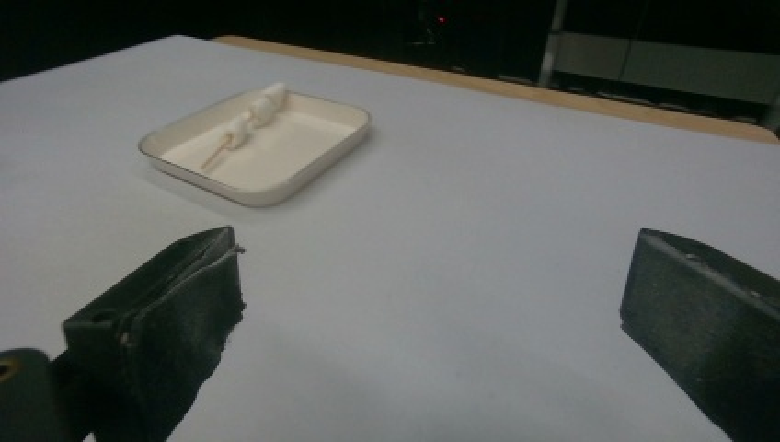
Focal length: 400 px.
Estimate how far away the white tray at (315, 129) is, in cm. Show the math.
True size: about 15.9 cm
Opposite edges: (183, 180), (354, 106)
Apparent size = sqrt((354 - 183)^2 + (180 - 106)^2) = 186 px
Distance = focal length * true size / apparent size = 400 * 15.9 / 186 = 34.2 cm
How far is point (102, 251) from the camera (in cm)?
24.6
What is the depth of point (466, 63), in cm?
185.3
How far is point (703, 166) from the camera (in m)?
0.312
